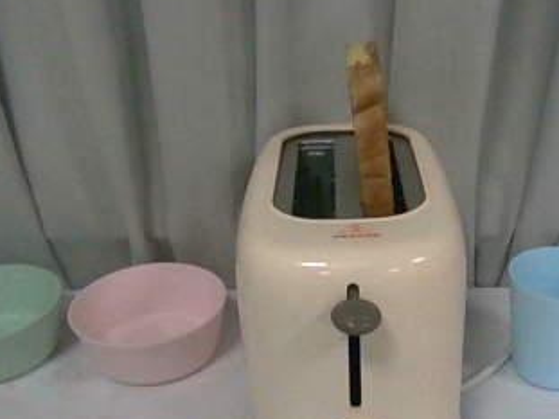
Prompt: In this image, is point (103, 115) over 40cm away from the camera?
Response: yep

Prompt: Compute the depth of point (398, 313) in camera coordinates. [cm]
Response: Its depth is about 36.7cm.

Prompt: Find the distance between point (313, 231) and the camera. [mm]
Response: Roughly 388mm.

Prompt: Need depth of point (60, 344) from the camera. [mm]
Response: 584mm.

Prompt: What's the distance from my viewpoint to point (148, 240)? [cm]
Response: Depth: 61.5cm.

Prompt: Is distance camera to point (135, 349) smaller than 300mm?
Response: nope

